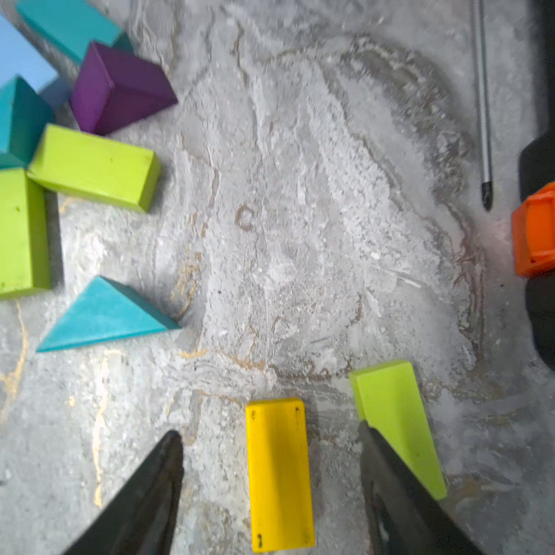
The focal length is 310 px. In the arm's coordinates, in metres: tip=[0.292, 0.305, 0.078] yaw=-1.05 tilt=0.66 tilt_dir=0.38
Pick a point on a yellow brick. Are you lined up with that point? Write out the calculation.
Yellow brick: pixel (279, 474)
Spot straight below the gripper: (263, 406)
Error right in the picture ~ 0.008 m
Error up in the picture ~ -0.029 m
Picture right, in the arm's axes = (cos(yaw), sin(yaw)) = (cos(-1.05), sin(-1.05)) = (0.498, -0.867)
Picture up, in the arm's axes = (-sin(yaw), cos(yaw)) = (0.867, 0.498)
Move = error right * picture right + error up * picture up = 0.008 * (0.498, -0.867) + (-0.029) * (0.867, 0.498) = (-0.021, -0.021) m
Goal = tip + move = (0.292, 0.305) + (-0.021, -0.021) = (0.271, 0.284) m
Distance to move = sqrt((-0.021)**2 + (-0.021)**2) = 0.030 m
Lined up (within 0.02 m)? 0.030 >= 0.02, so no
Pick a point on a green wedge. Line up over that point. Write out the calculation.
Green wedge: pixel (395, 417)
Spot straight below the gripper: (263, 406)
Error right in the picture ~ 0.065 m
Error up in the picture ~ -0.005 m
Picture right, in the arm's axes = (cos(yaw), sin(yaw)) = (cos(-1.05), sin(-1.05)) = (0.498, -0.867)
Picture up, in the arm's axes = (-sin(yaw), cos(yaw)) = (0.867, 0.498)
Move = error right * picture right + error up * picture up = 0.065 * (0.498, -0.867) + (-0.005) * (0.867, 0.498) = (0.028, -0.059) m
Goal = tip + move = (0.292, 0.305) + (0.028, -0.059) = (0.320, 0.246) m
Distance to move = sqrt(0.028**2 + (-0.059)**2) = 0.065 m
Lined up to begin with (within 0.02 m)? 0.065 >= 0.02, so no
